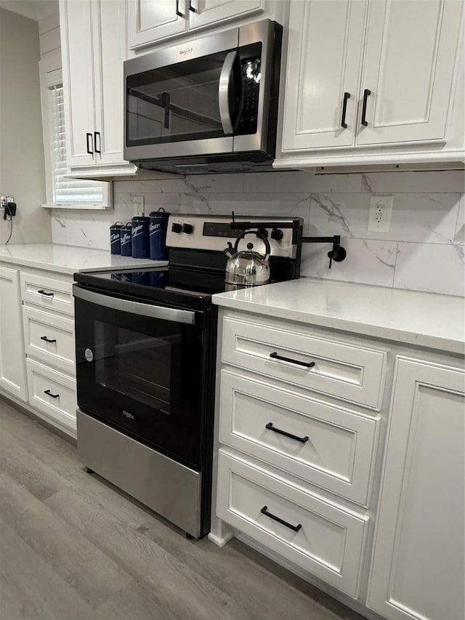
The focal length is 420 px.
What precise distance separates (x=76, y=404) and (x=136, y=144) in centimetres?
125

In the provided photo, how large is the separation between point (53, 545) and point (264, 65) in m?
1.86

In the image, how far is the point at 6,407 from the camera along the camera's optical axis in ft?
8.50

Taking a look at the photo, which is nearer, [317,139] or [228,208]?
[317,139]

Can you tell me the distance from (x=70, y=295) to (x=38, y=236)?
149cm

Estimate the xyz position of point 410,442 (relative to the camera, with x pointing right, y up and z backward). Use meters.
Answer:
(0.45, -0.33, -1.06)

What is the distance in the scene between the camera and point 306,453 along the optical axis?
126cm

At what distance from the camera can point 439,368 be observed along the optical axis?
0.99 m

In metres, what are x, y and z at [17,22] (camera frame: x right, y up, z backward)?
(-1.44, 1.91, -2.80)

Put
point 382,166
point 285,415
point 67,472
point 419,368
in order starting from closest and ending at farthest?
point 419,368 < point 285,415 < point 382,166 < point 67,472

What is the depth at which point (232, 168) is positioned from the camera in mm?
1885

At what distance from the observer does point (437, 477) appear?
103cm

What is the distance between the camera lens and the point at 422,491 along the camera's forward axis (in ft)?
3.47

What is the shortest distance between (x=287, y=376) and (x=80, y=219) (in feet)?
7.51

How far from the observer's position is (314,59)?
141 cm

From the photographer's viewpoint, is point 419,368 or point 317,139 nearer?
point 419,368

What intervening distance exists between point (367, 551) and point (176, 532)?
76cm

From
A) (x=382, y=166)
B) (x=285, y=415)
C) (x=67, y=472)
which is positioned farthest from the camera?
(x=67, y=472)

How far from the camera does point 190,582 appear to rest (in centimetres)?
139

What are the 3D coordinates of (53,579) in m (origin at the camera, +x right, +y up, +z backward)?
(-0.59, -0.89, -1.38)

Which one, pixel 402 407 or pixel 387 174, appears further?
pixel 387 174

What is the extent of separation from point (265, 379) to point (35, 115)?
2.78 m

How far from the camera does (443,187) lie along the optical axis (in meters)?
1.48
